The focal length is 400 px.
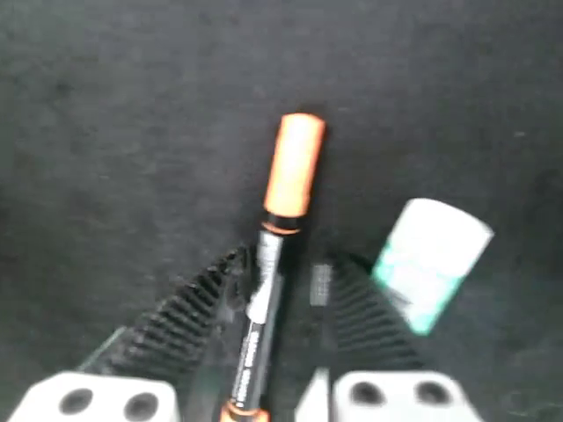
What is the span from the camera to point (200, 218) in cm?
11.6

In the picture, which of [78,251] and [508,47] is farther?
[78,251]

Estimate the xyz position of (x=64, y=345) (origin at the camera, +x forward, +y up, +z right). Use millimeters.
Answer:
(142, -49, -75)

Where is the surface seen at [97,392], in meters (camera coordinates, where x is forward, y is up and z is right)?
(0.076, -0.035, -0.034)

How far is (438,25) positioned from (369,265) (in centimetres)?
6.5

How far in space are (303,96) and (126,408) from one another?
0.08 m

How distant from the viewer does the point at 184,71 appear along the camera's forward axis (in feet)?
0.33

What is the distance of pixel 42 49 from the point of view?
102 millimetres

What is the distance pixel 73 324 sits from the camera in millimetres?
137

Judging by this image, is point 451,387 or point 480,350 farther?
point 480,350

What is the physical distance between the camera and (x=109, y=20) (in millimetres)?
98

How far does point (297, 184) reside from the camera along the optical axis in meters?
0.11

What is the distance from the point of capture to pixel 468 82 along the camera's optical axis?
0.09m

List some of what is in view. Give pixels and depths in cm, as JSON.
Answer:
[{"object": "orange marker", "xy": [295, 163], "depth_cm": 10.3}, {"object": "eraser", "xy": [431, 259], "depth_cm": 11.0}]

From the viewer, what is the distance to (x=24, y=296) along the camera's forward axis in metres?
0.14

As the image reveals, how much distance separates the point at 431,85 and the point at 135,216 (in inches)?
3.45
